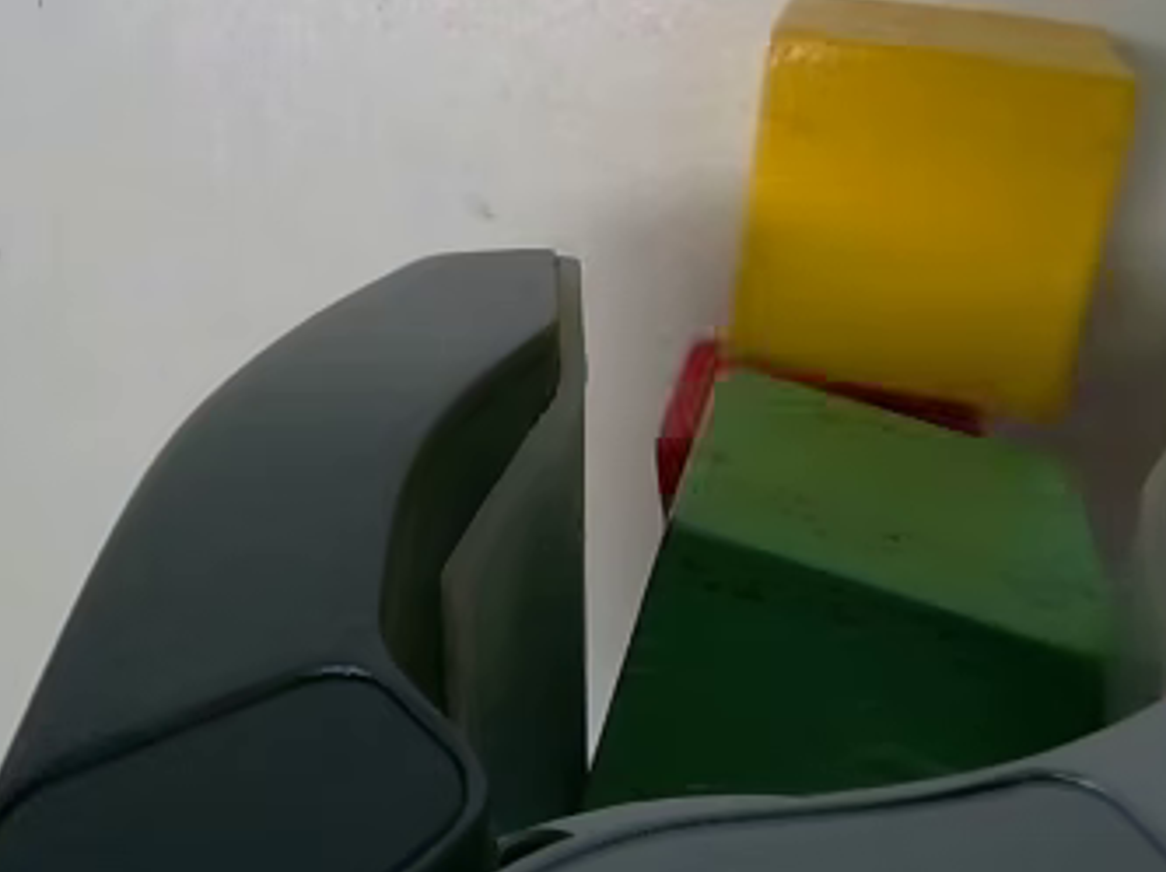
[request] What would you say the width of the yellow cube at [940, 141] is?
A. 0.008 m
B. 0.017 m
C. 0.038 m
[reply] C
